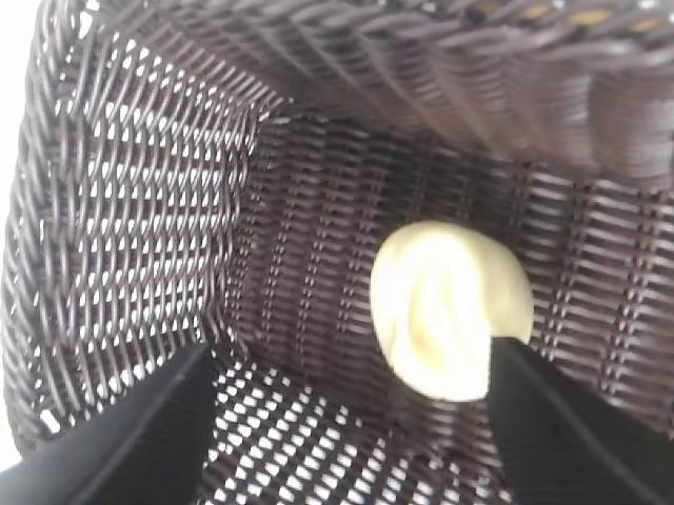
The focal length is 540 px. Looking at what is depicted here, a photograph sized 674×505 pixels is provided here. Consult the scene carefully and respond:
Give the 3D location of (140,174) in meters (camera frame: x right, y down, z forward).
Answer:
(-0.081, -0.027, 0.220)

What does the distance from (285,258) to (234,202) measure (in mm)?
37

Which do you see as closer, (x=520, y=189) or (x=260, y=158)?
(x=520, y=189)

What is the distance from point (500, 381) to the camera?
0.322 feet

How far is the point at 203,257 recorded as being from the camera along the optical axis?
257mm

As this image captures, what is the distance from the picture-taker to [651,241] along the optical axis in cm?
19.0

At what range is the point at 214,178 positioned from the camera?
0.815 ft

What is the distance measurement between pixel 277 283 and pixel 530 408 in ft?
0.57

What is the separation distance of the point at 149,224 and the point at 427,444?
0.15 metres

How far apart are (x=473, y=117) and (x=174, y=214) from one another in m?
0.14

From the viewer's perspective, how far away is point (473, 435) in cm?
9.9

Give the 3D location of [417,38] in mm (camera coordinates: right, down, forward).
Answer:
(18, -47, 125)

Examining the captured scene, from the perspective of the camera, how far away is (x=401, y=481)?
0.717 feet

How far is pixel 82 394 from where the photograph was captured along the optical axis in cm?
22.1

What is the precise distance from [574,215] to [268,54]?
12.3 cm

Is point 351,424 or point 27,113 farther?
point 351,424

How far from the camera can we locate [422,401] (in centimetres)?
22.3

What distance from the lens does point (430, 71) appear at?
5.50 inches

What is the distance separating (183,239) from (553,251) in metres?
0.16

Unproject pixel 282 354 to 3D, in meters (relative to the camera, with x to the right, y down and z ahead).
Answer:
(-0.027, 0.053, 0.252)

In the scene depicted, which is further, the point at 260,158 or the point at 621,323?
the point at 260,158
